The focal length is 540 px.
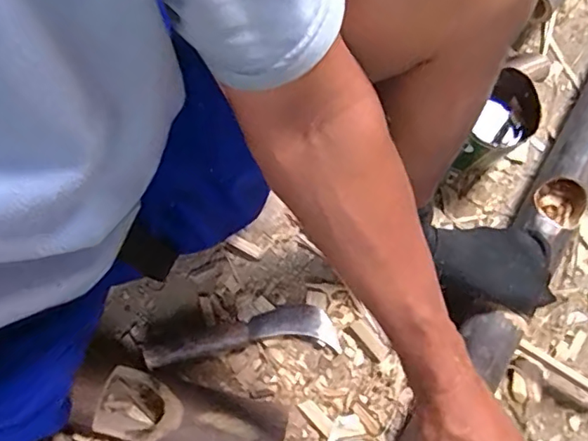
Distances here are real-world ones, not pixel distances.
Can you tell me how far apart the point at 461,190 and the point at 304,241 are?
0.221 metres

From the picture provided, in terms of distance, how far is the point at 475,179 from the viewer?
726 mm

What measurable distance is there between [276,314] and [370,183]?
380mm

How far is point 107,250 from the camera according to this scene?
40.1 cm

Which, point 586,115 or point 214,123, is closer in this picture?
point 214,123

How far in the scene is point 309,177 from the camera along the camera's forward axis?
0.349 metres

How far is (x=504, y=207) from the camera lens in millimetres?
729

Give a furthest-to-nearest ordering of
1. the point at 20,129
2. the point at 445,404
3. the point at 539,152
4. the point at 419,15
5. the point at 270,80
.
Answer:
the point at 539,152 → the point at 445,404 → the point at 419,15 → the point at 270,80 → the point at 20,129

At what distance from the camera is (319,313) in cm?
69.3

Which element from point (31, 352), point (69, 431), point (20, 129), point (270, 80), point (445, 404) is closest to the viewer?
point (20, 129)

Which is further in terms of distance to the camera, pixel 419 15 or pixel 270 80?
pixel 419 15

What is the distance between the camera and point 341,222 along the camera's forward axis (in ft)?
1.182

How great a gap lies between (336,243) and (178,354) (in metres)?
0.368

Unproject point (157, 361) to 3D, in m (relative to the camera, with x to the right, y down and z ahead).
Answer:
(-0.165, 0.172, 0.659)

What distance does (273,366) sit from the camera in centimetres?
68.2

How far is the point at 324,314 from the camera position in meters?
0.695

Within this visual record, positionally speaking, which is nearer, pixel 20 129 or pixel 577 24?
pixel 20 129

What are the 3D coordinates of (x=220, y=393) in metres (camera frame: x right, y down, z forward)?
(-0.089, 0.208, 0.654)

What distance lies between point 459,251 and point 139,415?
43.7cm

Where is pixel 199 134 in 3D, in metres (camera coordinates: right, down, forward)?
(-0.075, -0.068, 0.432)

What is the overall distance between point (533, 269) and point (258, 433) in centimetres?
36.3

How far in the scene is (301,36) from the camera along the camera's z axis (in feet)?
0.897

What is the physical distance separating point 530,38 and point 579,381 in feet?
1.567
